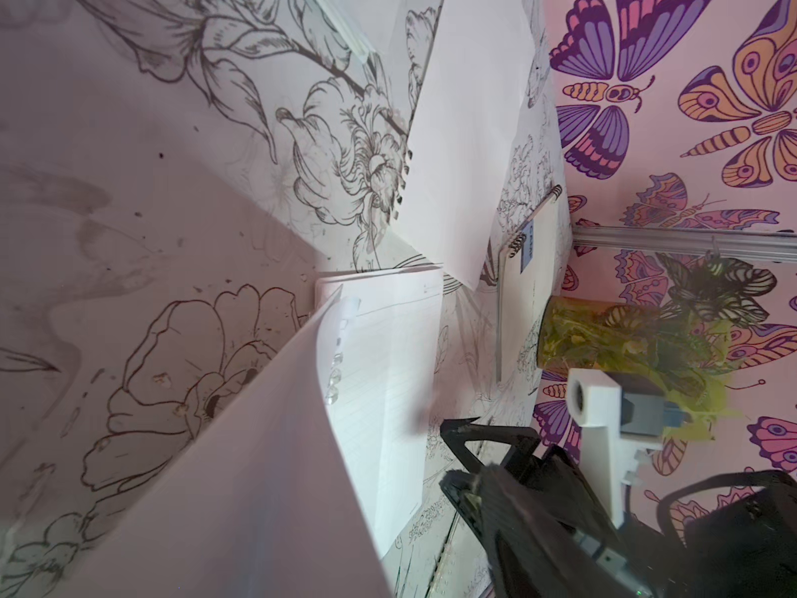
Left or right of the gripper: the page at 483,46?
right
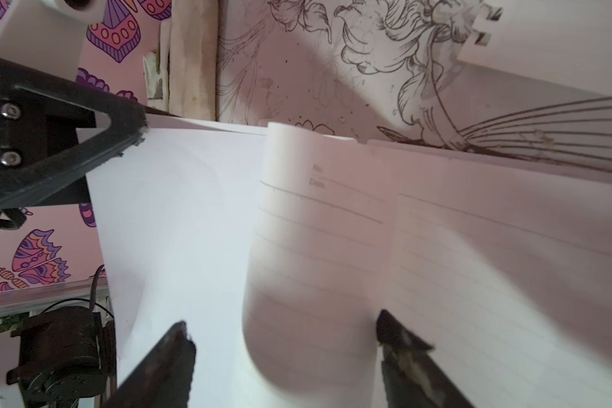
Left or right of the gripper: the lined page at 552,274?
right
